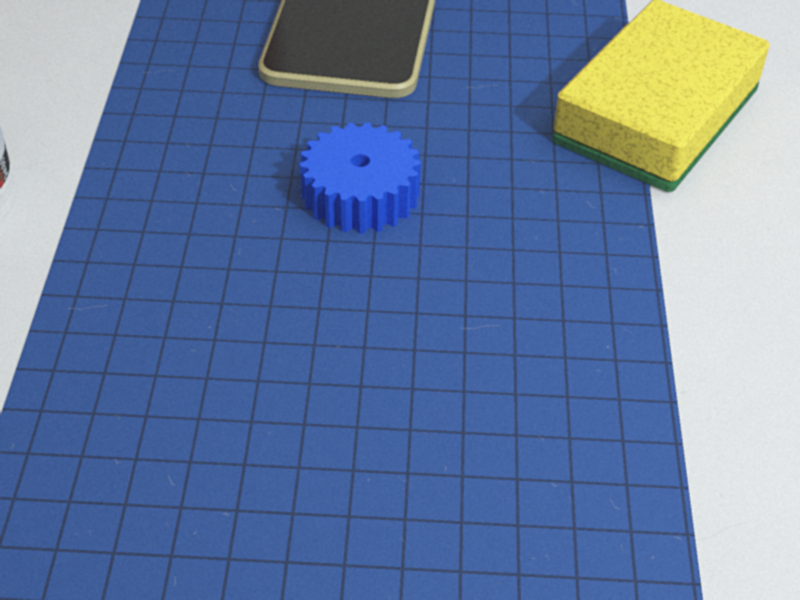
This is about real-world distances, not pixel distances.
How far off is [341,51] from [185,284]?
16.3 cm

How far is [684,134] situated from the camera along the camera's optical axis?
55.1cm

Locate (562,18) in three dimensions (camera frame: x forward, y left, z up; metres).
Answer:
(0.660, -0.084, 0.146)

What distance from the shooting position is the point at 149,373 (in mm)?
490

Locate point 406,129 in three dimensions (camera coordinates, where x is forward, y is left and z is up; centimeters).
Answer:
(59.5, -0.3, 8.0)

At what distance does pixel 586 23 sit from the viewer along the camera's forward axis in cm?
65.8

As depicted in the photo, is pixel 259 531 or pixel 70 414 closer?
pixel 259 531

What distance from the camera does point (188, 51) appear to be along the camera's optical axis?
0.634 meters

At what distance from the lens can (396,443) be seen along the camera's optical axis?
0.469 metres

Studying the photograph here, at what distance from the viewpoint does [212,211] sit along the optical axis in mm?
554

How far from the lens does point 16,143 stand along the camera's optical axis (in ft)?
1.914

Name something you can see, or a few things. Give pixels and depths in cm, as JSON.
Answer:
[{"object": "sponge", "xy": [660, 94], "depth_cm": 57.0}]

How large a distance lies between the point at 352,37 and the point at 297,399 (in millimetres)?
224

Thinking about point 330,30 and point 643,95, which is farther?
point 330,30

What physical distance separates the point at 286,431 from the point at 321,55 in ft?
0.734

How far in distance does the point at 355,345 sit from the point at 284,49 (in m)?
0.189

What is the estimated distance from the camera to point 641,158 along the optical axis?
0.564 metres

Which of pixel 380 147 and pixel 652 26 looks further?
pixel 652 26
